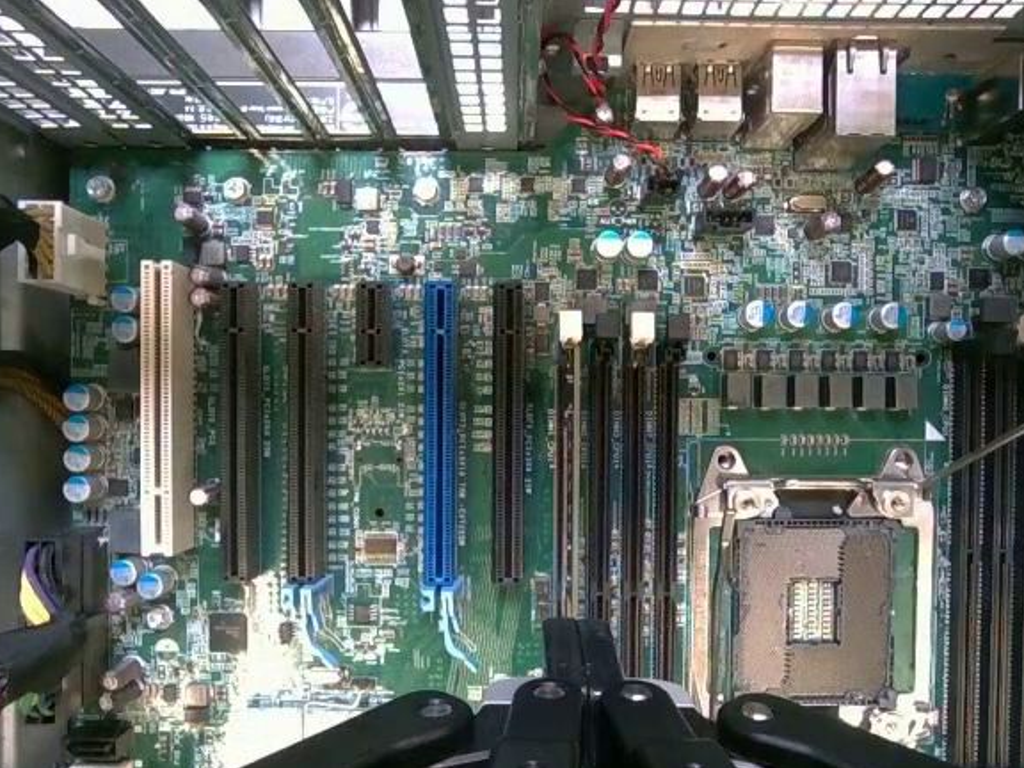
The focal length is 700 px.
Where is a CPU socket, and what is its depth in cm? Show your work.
Pixel: (816, 601)
Endpoints: (692, 595), (932, 595)
Size in the image = 932 - 692 = 240 px
True size ≈ 7.6 cm
Distance = focal length · true size / size in the image = 700 · 7.6 / 240 = 22.2 cm
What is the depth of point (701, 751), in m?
0.089
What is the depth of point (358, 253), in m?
0.216
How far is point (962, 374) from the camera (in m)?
0.215
